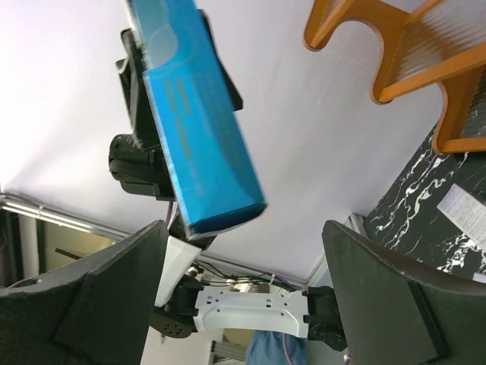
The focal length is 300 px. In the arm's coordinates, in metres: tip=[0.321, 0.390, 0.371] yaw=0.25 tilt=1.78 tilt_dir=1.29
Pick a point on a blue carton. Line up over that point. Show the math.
Blue carton: pixel (213, 176)
Where the gripper would land: (242, 224)
Offset right in the image ≈ 0.018 m (measured in the arm's xy plane; from this camera angle, the point appears left of the landing spot)
Offset up in the image ≈ -0.002 m
Image right, in the arm's axes = (cos(yaw), sin(yaw)) = (cos(0.25), sin(0.25)) = (0.969, 0.247)
Image up, in the arm's axes = (-sin(yaw), cos(yaw)) = (-0.247, 0.969)
Move = offset right · image right + offset up · image up = 0.018 · (0.969, 0.247) + (-0.002) · (-0.247, 0.969) = (0.018, 0.003) m
New position = tip + move = (0.321, 0.390) + (0.018, 0.003) = (0.339, 0.393) m
Length of the move = √(0.018² + 0.003²) = 0.018 m
Lined up to begin with (within 0.02 m)? 0.018 < 0.02, so yes
